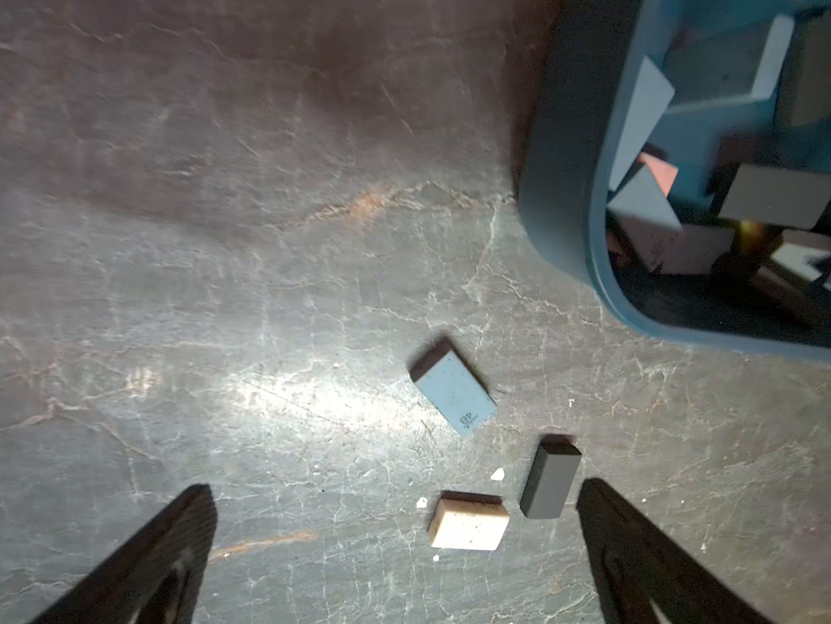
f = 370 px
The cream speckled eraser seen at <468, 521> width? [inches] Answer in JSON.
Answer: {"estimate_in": 1.1}
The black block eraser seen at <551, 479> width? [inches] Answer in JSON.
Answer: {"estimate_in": 1.1}
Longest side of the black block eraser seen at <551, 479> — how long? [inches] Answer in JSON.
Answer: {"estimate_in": 2.0}
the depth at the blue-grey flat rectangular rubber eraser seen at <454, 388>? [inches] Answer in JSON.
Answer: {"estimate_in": 7.4}
